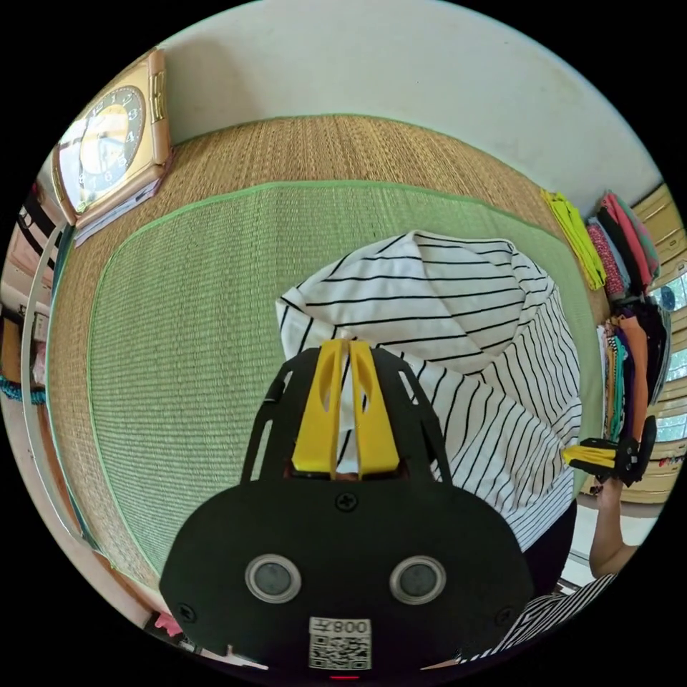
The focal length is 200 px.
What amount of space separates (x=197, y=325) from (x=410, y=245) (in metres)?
0.21

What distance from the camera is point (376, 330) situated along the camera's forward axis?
0.17 meters

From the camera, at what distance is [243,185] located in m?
0.17

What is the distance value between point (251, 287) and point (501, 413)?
0.28 metres

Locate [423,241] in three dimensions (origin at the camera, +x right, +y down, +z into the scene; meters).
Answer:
(0.079, -0.113, 0.184)

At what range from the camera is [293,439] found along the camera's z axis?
67 mm

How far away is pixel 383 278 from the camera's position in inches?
6.82

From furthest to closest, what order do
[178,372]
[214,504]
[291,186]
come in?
[291,186], [178,372], [214,504]

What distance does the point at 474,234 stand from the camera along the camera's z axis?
20.6 cm

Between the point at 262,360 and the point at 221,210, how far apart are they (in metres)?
0.18

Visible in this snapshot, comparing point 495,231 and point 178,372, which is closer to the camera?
point 178,372

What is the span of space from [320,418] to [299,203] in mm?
213

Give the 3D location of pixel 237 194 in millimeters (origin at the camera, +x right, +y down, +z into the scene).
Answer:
(-129, -180, 170)

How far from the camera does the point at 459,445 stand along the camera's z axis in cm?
16.4

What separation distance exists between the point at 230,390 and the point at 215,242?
0.15 m

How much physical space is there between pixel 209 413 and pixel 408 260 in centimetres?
22.7

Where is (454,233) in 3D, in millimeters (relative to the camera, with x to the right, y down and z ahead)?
(131, -142, 201)

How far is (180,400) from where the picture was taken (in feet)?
0.46

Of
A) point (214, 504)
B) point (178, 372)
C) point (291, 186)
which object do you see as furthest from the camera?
point (291, 186)

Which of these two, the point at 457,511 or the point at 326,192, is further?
the point at 326,192

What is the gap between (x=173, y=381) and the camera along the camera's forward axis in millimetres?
142

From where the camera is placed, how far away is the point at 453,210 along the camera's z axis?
20.7cm
